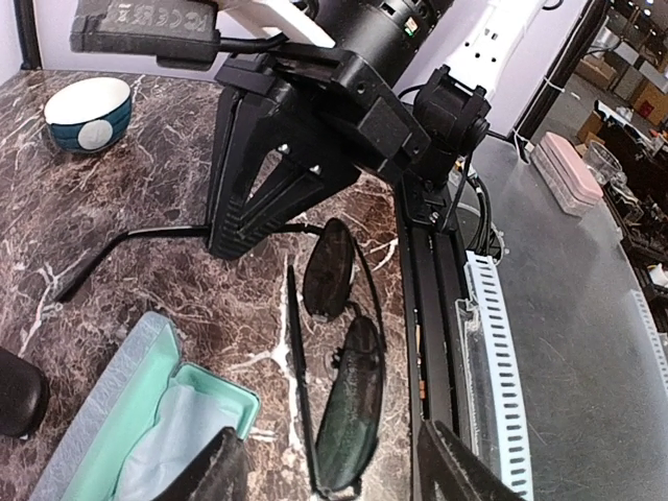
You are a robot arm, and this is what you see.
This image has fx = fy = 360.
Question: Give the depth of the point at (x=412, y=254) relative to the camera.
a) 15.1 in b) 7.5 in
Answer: a

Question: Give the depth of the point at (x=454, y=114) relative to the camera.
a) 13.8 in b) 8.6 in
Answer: a

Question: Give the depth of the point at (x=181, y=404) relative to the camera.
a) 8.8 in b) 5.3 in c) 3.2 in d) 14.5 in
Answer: a

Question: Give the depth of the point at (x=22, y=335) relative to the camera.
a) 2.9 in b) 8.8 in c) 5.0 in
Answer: b

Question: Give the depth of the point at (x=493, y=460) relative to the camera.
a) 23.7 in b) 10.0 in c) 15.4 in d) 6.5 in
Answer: b

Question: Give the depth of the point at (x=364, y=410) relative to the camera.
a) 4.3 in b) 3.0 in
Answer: a

